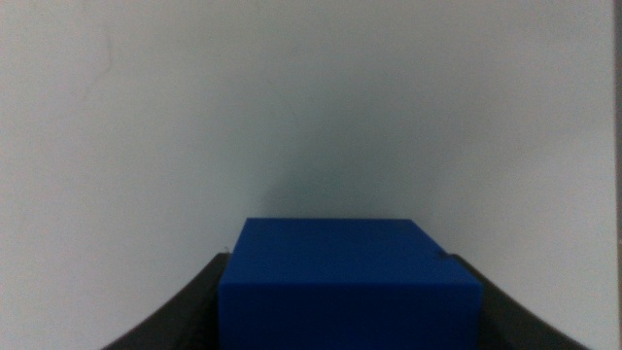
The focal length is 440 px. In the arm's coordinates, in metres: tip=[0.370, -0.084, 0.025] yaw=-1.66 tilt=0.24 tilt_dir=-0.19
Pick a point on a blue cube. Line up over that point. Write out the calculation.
Blue cube: pixel (347, 282)
Where the gripper would land: (335, 291)
Error right in the picture ≈ 0.001 m
Error up in the picture ≈ 0.010 m
Picture right, in the arm's axes = (cos(yaw), sin(yaw)) = (cos(-1.66), sin(-1.66)) = (-0.089, -0.996)
Picture up, in the arm's axes = (-sin(yaw), cos(yaw)) = (0.996, -0.089)
Move = error right * picture right + error up * picture up = 0.001 * (-0.089, -0.996) + 0.010 * (0.996, -0.089) = (0.010, -0.002) m
Goal = tip + move = (0.370, -0.084) + (0.010, -0.002) = (0.380, -0.086) m
Length of the move = sqrt(0.010^2 + (-0.002)^2) = 0.010 m
Lined up before the move (within 0.02 m)? 0.010 < 0.02, so yes
